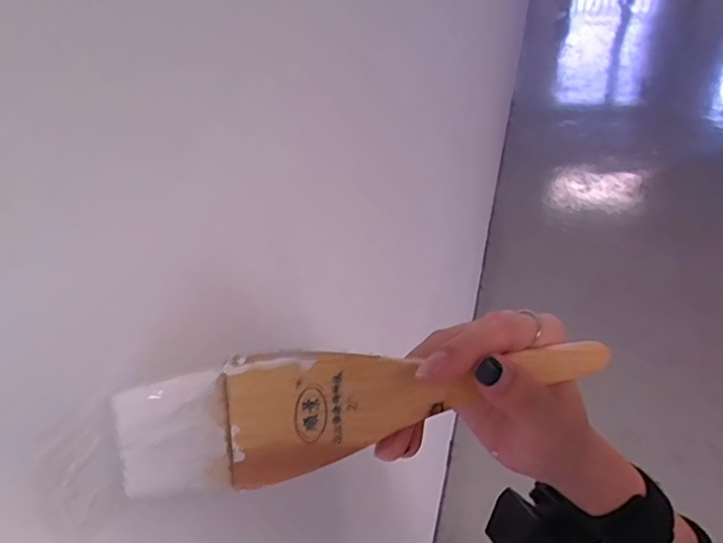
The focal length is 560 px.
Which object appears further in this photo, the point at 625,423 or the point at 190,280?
the point at 190,280

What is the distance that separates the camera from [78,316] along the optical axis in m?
1.916

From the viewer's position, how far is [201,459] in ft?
0.625

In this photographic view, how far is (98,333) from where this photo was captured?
1.952 meters

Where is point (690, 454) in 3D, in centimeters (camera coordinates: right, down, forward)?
(90.3, 50.1, 152.8)

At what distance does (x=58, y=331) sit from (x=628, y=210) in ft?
7.234

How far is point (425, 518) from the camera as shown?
1312 millimetres

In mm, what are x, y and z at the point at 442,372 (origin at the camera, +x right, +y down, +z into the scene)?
(30, 38, 208)

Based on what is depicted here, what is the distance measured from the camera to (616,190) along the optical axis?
2.419 meters

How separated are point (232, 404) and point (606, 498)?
0.702 ft

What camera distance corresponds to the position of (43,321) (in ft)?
6.023

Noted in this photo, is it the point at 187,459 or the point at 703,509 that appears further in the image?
the point at 703,509

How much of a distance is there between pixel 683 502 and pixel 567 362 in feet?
5.177

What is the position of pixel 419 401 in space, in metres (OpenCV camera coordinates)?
(0.023, 0.051, 0.218)

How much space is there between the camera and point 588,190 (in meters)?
2.489

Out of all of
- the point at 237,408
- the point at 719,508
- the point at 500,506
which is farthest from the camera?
the point at 719,508

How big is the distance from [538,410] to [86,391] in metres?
1.962

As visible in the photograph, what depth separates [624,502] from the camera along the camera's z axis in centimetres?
29.0

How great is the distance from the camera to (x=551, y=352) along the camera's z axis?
0.240m

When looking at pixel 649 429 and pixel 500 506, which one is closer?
pixel 500 506

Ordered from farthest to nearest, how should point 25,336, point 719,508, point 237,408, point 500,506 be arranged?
point 25,336 → point 719,508 → point 500,506 → point 237,408

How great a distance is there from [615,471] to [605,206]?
2.264 metres

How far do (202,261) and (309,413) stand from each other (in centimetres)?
226.5
